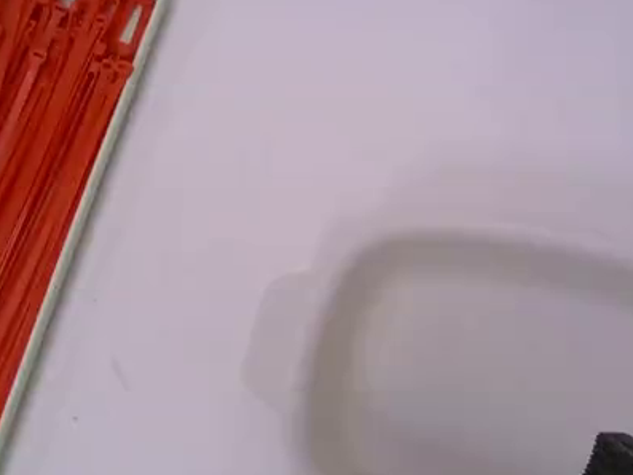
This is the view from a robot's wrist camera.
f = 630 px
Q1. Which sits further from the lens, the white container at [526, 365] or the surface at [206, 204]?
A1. the surface at [206, 204]

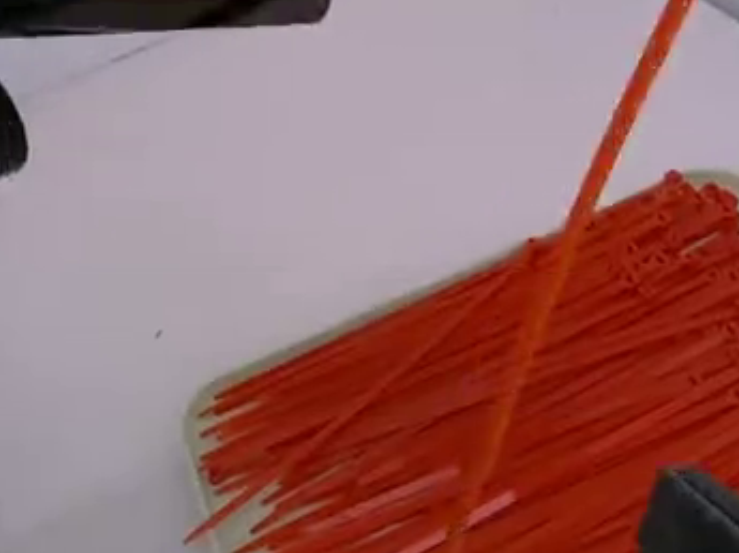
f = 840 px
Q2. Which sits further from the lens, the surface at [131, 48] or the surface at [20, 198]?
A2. the surface at [131, 48]

